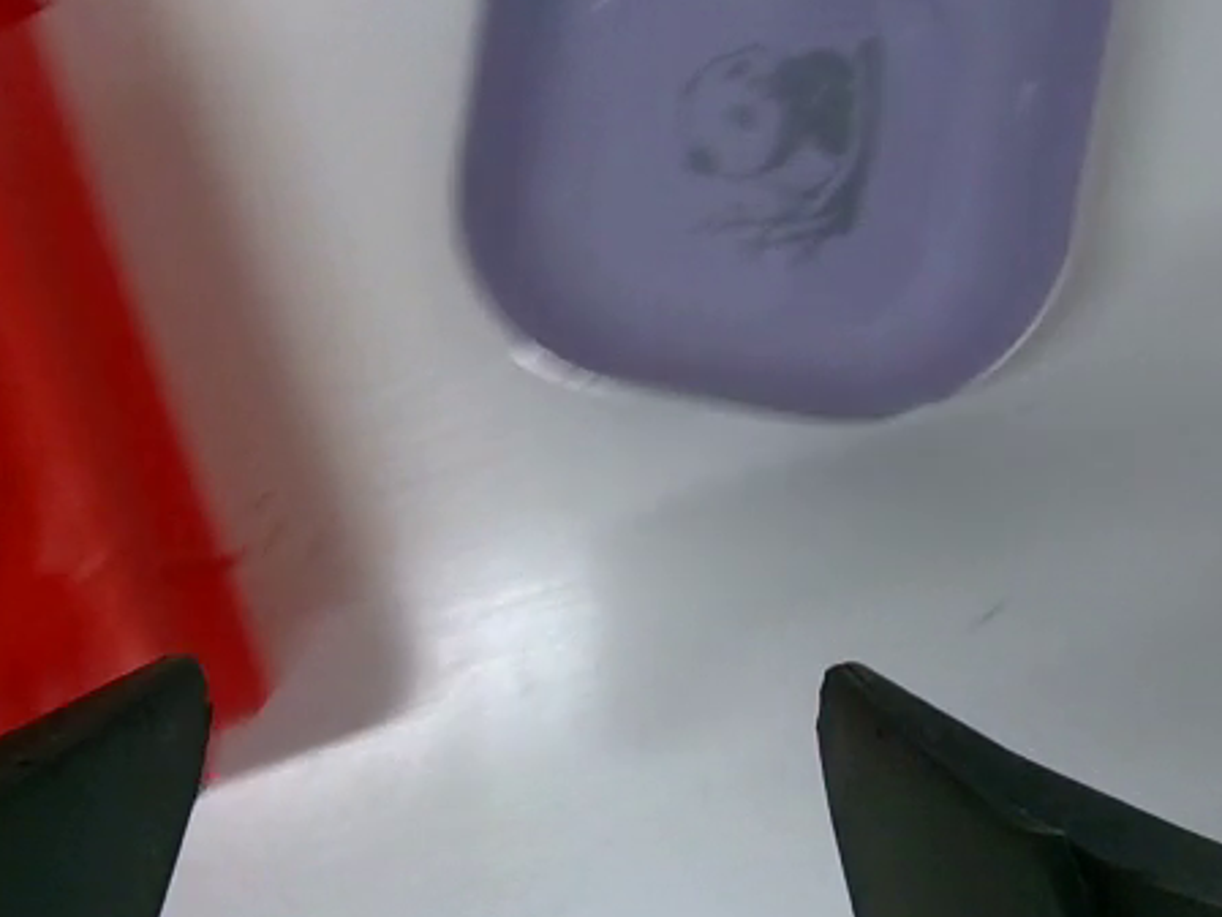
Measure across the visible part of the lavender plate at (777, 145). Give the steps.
True span: about 14.5 cm
Edge pixels: (466, 160), (1084, 160)
Span in the image = 1084 - 466 = 618 px
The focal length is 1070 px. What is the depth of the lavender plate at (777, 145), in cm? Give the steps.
Depth = focal length * true span / span in the image = 1070 * 14.5 / 618 = 25.1 cm
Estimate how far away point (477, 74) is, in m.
0.268
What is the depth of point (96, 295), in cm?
27.9
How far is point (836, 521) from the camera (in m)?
0.275
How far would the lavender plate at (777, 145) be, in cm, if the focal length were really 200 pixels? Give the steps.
Depth = focal length * true span / span in the image = 200 * 14.5 / 618 = 4.7 cm
